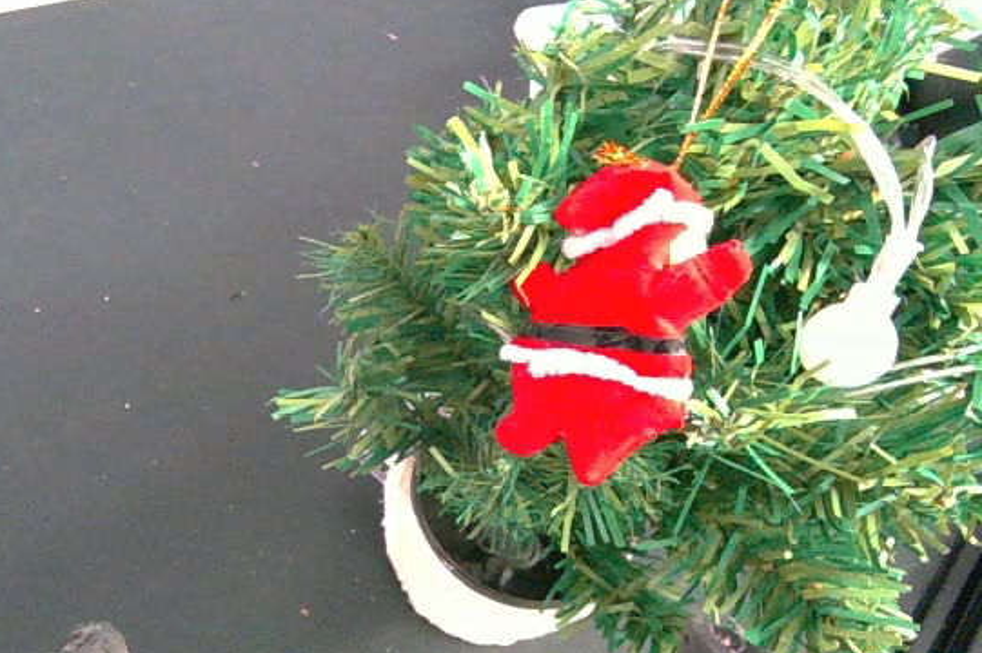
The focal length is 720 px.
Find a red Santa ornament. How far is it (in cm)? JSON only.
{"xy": [601, 363], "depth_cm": 12.5}
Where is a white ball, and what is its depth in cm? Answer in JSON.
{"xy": [850, 336], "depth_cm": 12.3}
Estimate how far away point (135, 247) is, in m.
0.42
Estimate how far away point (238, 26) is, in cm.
57.6
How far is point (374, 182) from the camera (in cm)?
50.2
